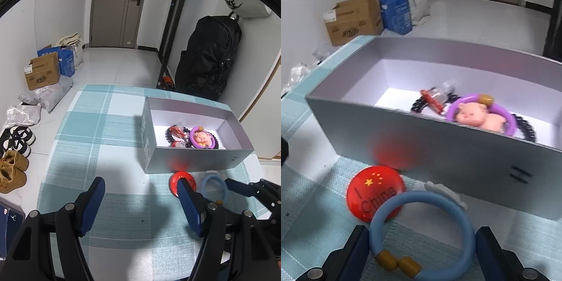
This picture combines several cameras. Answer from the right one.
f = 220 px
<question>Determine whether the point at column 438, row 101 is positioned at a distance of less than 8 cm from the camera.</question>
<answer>nope</answer>
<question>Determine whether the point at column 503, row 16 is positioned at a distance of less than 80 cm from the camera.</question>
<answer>nope</answer>
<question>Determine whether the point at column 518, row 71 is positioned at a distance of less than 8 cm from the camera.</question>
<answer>nope</answer>
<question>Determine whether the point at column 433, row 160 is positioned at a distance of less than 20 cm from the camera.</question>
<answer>yep</answer>
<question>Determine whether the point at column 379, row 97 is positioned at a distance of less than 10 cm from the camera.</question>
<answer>nope</answer>
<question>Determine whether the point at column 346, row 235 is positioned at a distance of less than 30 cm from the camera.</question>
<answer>yep</answer>
